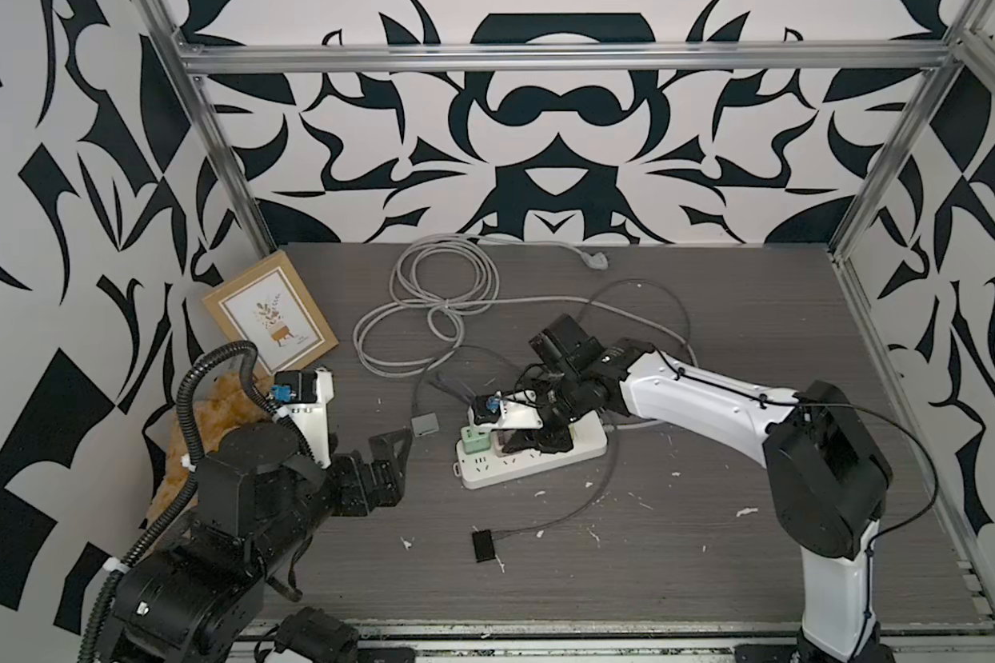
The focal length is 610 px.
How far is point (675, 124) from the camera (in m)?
1.058
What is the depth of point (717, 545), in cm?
86.3
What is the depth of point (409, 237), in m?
1.244
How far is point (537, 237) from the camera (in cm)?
125.2
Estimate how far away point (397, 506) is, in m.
0.577
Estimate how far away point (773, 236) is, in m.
1.257
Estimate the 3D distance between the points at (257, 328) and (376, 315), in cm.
20.3
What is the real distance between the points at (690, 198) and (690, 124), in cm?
16.5
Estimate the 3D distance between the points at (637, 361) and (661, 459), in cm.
35.0
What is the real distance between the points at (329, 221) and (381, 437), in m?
0.750
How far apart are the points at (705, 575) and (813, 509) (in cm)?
40.0
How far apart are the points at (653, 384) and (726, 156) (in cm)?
65.6
